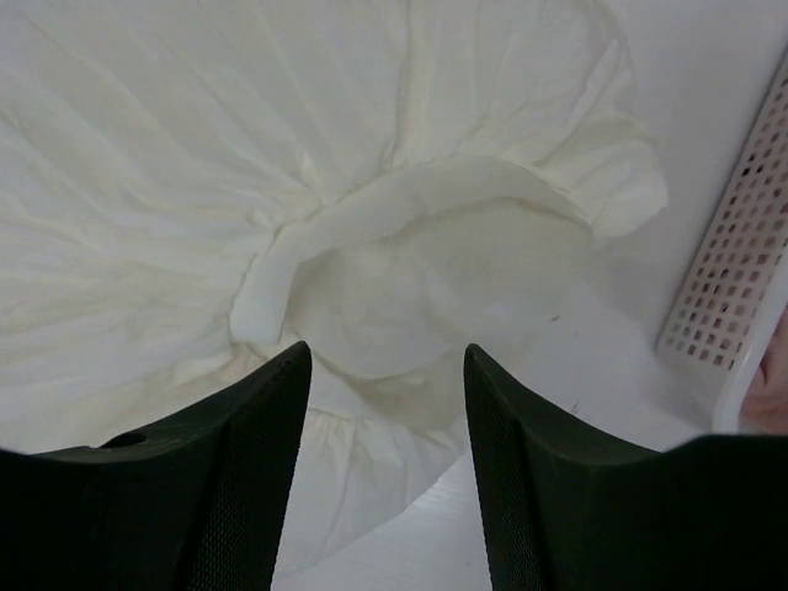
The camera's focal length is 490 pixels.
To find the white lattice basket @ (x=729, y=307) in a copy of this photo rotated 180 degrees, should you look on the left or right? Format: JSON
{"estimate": "left"}
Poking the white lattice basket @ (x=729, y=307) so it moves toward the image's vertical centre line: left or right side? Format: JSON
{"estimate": "right"}
